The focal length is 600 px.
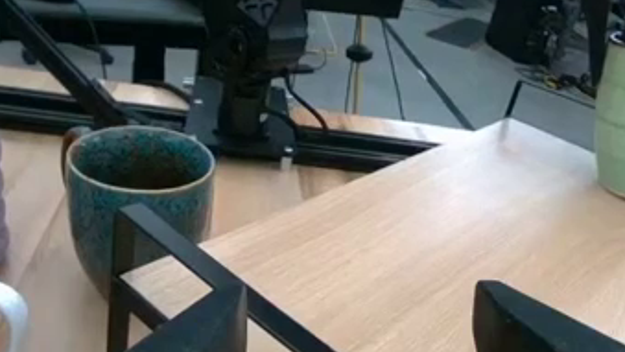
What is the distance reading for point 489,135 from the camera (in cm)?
49.4

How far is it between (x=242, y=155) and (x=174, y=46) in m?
0.36

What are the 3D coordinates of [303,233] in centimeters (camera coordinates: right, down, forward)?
(-0.5, 3.0, 31.0)

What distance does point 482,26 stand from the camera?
5.46 metres

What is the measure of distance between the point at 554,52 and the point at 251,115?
14.967 feet

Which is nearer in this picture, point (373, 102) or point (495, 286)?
point (495, 286)

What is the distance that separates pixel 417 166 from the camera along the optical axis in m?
0.41

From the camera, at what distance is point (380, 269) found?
0.963 feet

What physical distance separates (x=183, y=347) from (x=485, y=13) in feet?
18.69

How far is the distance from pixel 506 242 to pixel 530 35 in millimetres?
4807

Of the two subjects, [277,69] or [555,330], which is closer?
[555,330]

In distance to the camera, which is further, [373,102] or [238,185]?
[373,102]

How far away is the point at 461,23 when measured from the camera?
17.752 ft

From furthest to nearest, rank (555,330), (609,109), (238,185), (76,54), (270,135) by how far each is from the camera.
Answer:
(76,54) > (270,135) > (238,185) > (609,109) > (555,330)

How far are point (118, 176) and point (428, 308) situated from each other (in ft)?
0.89

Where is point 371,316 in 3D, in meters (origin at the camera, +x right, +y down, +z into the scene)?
(0.026, 0.062, 0.261)

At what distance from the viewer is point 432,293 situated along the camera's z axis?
0.28m

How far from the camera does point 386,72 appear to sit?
388.9 cm

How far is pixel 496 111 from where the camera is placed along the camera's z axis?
3.65m

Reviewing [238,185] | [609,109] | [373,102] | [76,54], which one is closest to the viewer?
[609,109]

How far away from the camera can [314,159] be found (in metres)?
0.71

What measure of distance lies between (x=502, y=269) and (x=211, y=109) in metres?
0.49

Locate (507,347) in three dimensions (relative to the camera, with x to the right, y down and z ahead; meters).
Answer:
(0.030, 0.026, 0.091)
